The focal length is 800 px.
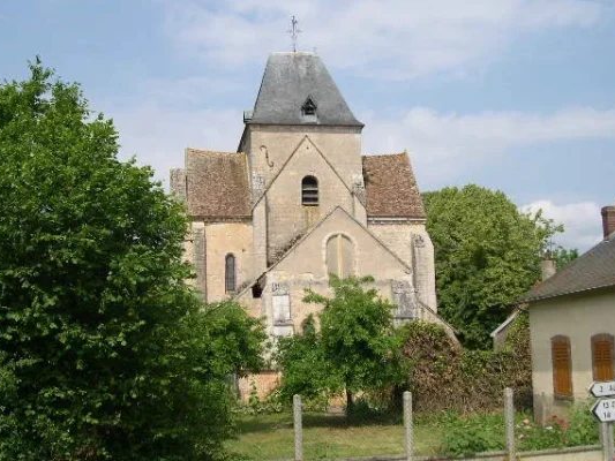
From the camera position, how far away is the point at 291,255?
2937cm

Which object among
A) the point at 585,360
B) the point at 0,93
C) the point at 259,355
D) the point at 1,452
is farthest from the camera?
the point at 259,355

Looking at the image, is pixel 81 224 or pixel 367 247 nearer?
pixel 81 224

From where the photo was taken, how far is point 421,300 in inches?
1397

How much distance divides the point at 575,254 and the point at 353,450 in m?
49.0

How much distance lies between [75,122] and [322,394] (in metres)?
11.6

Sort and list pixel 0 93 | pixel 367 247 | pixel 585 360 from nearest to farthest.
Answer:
pixel 0 93
pixel 585 360
pixel 367 247

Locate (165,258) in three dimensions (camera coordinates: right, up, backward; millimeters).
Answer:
(-1987, -396, -11101)

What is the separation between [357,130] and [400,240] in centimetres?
558

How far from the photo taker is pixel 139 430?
35.9 ft

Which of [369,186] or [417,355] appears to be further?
[369,186]

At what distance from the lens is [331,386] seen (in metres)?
19.4

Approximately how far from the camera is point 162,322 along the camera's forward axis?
10836 millimetres

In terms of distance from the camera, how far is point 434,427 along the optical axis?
62.2 feet

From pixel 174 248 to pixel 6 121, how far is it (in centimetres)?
416

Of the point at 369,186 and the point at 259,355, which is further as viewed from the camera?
the point at 369,186

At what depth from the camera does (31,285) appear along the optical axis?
9.94 m

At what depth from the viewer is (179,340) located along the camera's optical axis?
11058 millimetres

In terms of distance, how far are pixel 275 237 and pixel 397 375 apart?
1652 centimetres

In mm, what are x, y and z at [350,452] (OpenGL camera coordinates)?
(802, -4172, -14953)

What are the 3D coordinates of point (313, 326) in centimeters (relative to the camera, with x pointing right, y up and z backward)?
(15, -252, -2077)

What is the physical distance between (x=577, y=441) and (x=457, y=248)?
98.9ft

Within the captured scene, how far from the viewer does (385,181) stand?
38.4m
